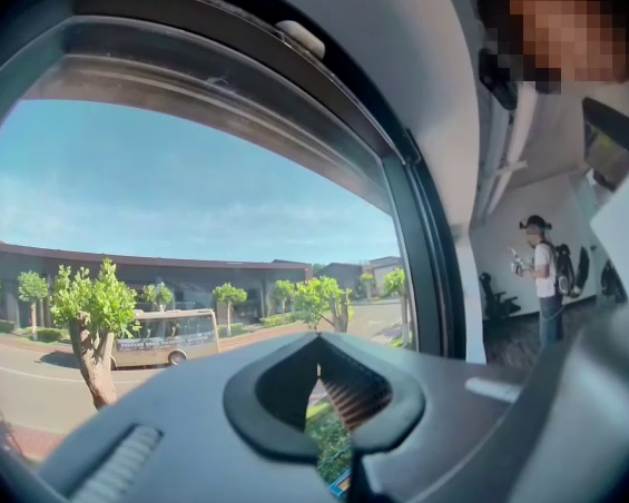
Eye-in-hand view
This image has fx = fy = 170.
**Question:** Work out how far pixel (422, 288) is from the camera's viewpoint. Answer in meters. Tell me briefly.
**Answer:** 0.393 meters.

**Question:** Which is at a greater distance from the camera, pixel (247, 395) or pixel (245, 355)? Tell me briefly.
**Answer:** Pixel (245, 355), by depth.

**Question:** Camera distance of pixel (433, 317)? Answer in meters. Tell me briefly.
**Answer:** Approximately 0.365 meters.

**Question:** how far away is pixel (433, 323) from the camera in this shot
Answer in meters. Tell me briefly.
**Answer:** I'd estimate 0.361 meters.

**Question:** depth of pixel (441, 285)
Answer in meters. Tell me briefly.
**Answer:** 0.375 meters from the camera.

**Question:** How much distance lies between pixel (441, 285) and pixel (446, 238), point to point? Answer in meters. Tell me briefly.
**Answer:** Roughly 0.129 meters in a straight line.

